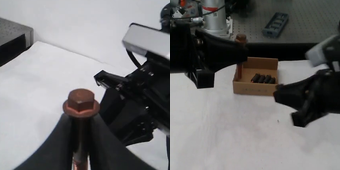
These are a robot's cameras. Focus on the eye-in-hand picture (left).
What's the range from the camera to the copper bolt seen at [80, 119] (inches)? ~3.8 in.
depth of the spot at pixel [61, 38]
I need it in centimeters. ~82.0 cm.
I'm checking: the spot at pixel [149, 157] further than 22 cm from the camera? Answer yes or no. Yes.
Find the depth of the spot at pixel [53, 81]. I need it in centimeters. ~69.2 cm.
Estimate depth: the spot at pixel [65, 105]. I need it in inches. ~4.1 in.
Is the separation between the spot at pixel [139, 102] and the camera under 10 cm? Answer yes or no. No.
